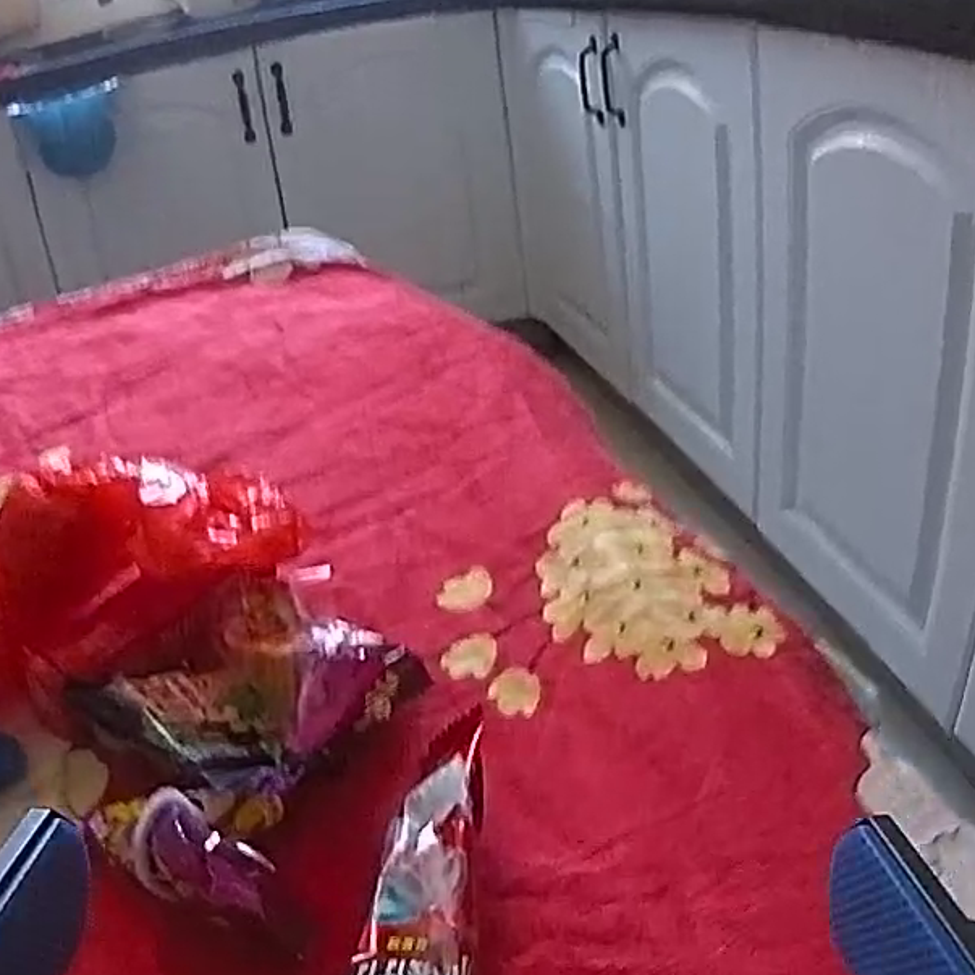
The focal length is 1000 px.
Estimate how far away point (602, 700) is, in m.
0.272
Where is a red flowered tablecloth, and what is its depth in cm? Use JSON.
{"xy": [599, 762], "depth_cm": 25.5}
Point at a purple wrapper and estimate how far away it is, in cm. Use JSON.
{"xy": [211, 859], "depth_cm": 19.2}
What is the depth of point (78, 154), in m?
1.426
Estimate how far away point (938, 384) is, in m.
0.755
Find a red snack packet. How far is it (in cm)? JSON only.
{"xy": [413, 972], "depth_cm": 19.1}
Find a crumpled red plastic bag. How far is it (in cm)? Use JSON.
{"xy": [81, 568], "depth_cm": 28.7}
